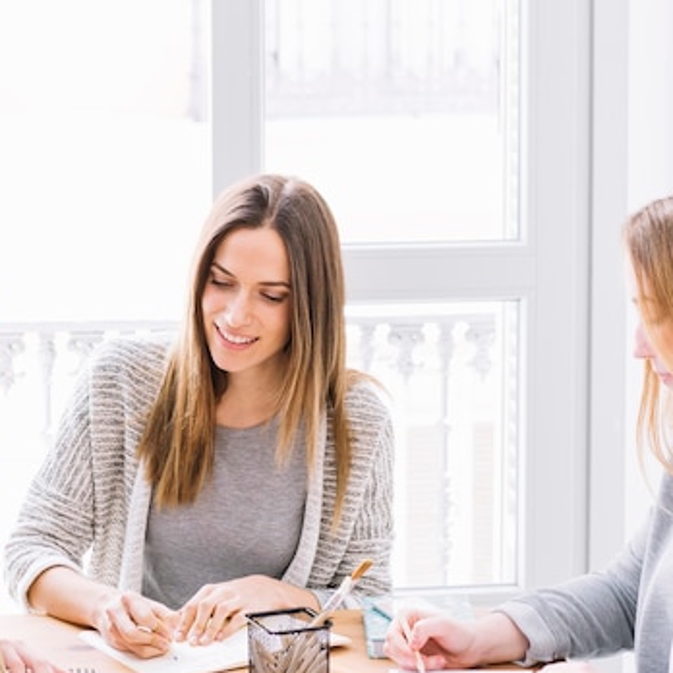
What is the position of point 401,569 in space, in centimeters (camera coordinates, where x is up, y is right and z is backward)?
(-47, 13, -326)

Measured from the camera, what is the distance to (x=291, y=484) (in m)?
2.30

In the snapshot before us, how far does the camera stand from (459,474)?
3.27 metres

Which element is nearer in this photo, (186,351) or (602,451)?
(186,351)

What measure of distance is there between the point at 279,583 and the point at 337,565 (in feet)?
0.64

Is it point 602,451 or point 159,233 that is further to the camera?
point 159,233

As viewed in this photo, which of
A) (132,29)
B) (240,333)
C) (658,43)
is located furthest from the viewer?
(132,29)

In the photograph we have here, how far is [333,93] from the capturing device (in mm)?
3060

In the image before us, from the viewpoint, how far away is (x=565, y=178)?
306 cm

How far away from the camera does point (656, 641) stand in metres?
1.90

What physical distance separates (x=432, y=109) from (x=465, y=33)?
0.16 meters

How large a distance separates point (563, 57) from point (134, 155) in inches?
73.0

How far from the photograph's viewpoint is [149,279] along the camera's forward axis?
4.61 meters

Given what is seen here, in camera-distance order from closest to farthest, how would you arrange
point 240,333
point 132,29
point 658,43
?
point 240,333 < point 658,43 < point 132,29

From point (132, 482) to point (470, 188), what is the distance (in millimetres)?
1104

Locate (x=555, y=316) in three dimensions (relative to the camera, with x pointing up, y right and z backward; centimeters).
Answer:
(4, 43, -310)

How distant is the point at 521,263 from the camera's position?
10.1 ft

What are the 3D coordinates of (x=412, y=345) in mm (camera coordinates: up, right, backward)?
(-17, 152, -3168)

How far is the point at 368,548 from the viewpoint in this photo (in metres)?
2.33

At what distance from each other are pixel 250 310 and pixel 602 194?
3.46 ft

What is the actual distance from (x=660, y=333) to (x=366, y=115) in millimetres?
1444

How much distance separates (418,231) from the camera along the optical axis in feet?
10.2
